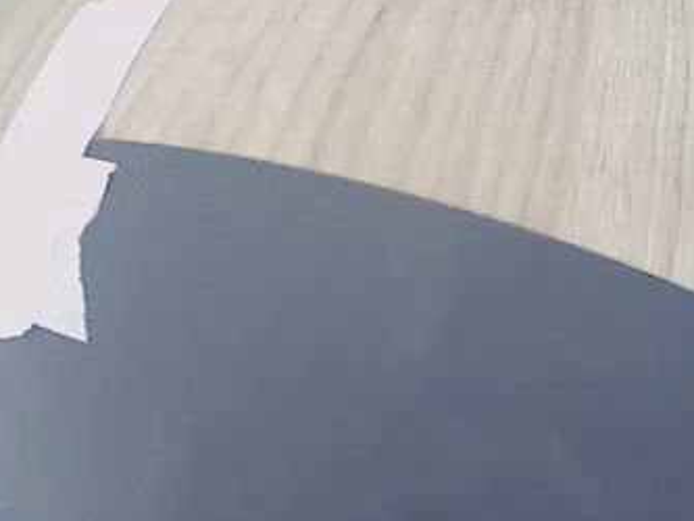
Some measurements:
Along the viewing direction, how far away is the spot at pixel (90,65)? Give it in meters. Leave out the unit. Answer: 0.094
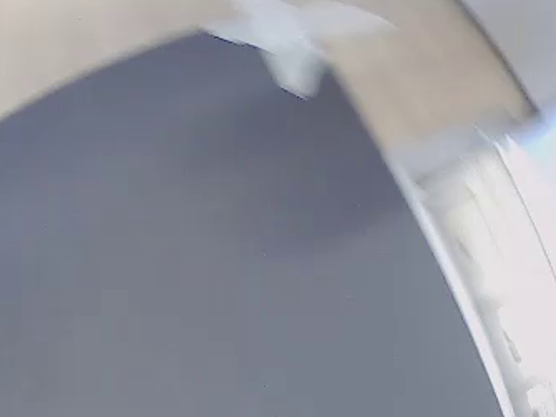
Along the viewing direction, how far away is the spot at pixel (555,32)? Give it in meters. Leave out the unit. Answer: 0.214
